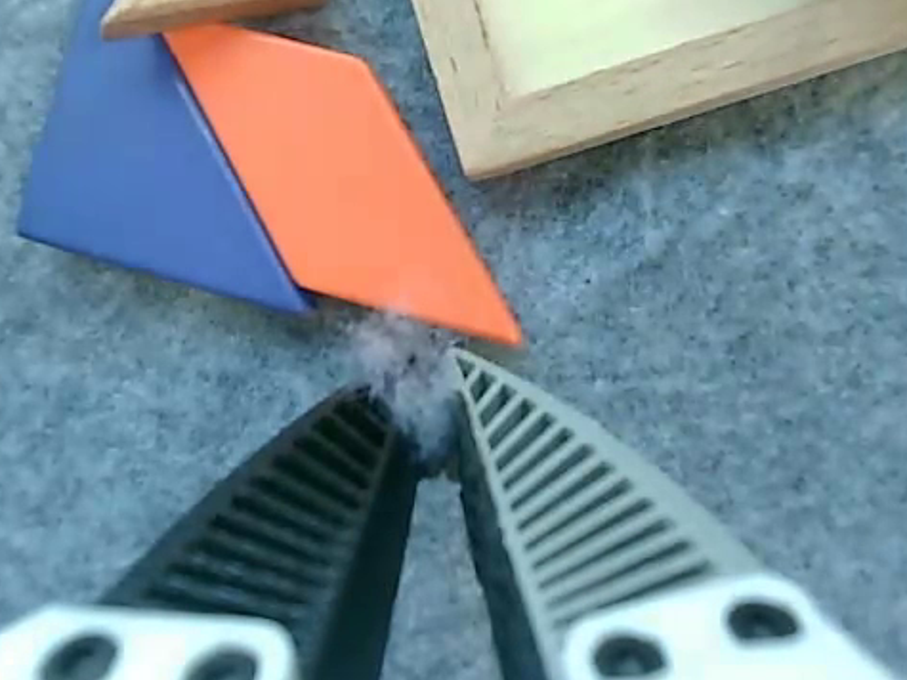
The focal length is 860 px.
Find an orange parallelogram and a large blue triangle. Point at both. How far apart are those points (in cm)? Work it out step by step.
Orange parallelogram: pixel (361, 222), depth ≈ 12.6 cm
Large blue triangle: pixel (132, 188), depth ≈ 12.9 cm
Difference across the image ≈ 3.5 cm
Depth difference = 12.9 - 12.6 = 0.3 cm
Straight-line distance = √(difference across the image² + depth difference²) = √(3.5² + 0.3²) = 3.5 cm
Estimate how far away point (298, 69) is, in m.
0.128
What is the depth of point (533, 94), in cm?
12.5
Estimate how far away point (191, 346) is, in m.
0.138
